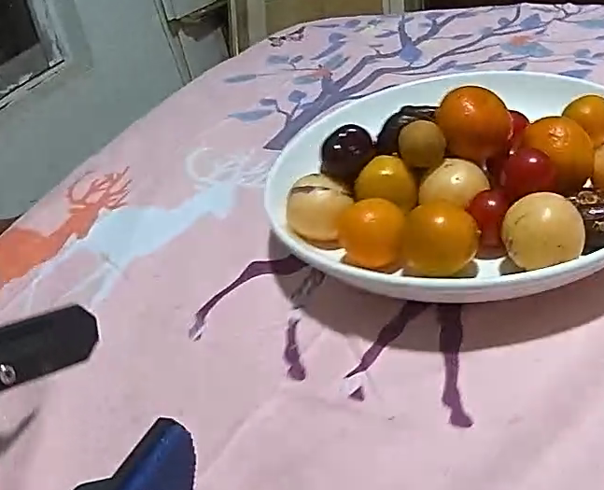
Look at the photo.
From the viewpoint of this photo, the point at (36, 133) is 1376 millimeters away.
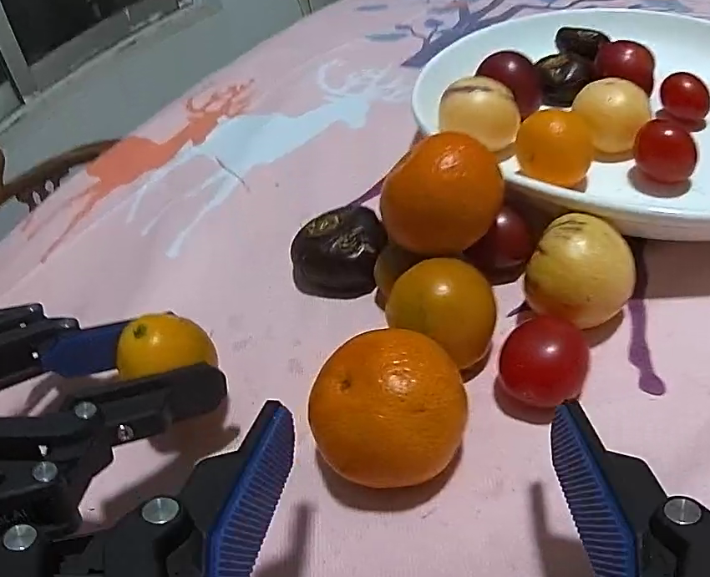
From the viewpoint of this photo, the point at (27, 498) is 94 millimeters away.
